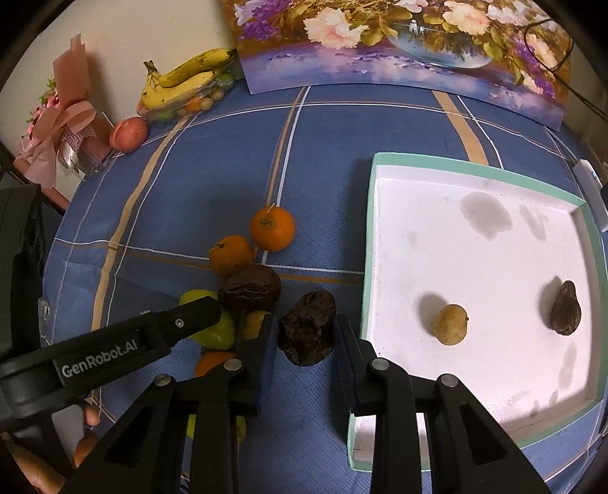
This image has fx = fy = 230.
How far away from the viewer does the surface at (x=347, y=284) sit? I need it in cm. 16.7 cm
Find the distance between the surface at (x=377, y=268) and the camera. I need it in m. 0.164 m
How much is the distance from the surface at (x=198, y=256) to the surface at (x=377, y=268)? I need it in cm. 15.7 cm
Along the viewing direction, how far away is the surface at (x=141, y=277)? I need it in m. 0.211 m
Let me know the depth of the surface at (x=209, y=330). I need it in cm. 14.5 cm
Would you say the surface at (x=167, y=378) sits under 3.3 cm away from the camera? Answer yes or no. no
